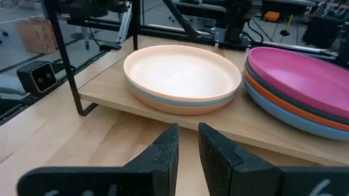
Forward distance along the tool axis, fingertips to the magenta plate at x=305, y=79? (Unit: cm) 18.6 centimeters in the pointing direction.
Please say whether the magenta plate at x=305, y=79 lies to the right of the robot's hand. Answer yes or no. yes
